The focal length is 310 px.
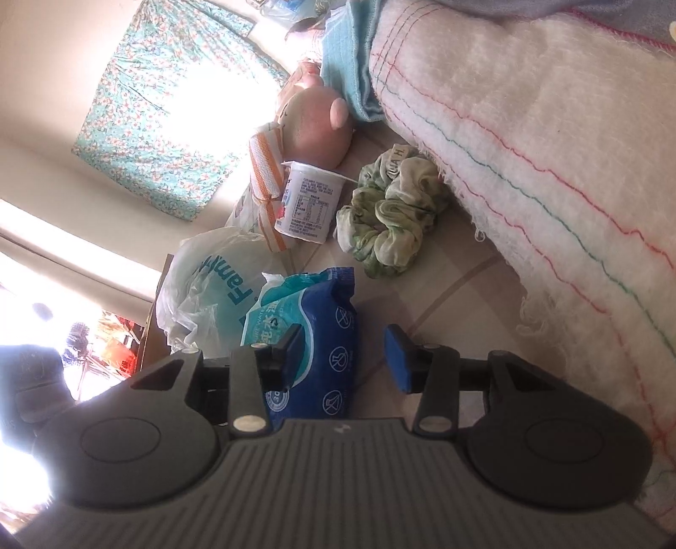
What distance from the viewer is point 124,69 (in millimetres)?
1319

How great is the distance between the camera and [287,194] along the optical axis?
25.9 centimetres

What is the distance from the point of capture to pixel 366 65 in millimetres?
217

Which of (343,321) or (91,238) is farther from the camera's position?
(91,238)

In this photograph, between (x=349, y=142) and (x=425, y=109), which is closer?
(x=425, y=109)

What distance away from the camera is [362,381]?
0.184 meters

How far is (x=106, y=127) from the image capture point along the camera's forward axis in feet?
4.906

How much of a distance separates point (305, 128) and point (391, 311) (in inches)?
7.23

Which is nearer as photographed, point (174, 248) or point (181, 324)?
point (181, 324)

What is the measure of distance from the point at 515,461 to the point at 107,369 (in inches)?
109.42

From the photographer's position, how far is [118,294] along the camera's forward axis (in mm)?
1597

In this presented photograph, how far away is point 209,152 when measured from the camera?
5.928 feet

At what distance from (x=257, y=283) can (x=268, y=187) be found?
91 millimetres

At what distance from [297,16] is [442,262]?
1.662 meters

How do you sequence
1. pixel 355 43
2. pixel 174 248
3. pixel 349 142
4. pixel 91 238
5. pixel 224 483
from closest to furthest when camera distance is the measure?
pixel 224 483 < pixel 355 43 < pixel 349 142 < pixel 91 238 < pixel 174 248

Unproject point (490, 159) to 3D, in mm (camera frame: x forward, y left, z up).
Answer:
(112, -59, 40)

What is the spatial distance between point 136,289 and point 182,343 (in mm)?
1739

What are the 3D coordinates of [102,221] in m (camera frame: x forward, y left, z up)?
(1.536, 1.476, 0.230)

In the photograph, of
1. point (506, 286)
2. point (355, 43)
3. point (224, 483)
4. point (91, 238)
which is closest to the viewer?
point (224, 483)

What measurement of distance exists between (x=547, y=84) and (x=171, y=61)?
201.7cm

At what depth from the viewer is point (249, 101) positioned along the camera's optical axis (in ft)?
5.533

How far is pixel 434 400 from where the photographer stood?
65 mm

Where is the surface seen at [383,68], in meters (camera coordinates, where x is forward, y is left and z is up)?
(0.187, -0.028, 0.130)
